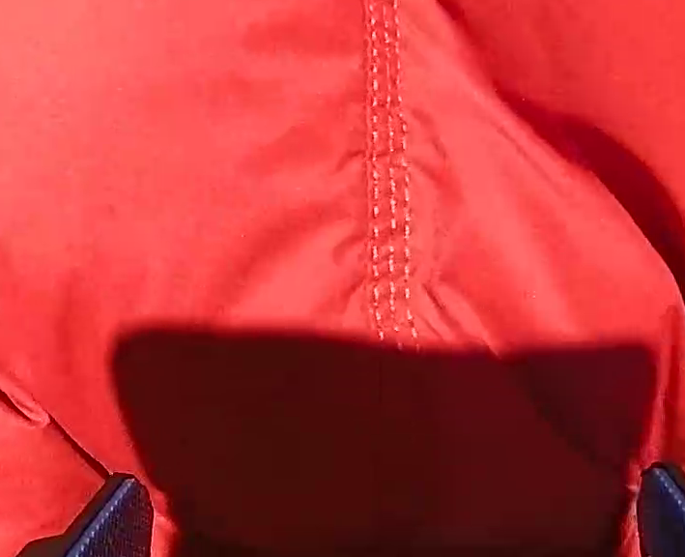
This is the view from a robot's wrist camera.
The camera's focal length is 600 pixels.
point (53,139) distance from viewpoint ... 12.9 cm
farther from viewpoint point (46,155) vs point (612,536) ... Point (46,155)
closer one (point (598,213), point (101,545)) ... Point (101,545)
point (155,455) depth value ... 12.6 cm
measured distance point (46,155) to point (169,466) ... 7.9 cm
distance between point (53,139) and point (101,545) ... 9.3 cm
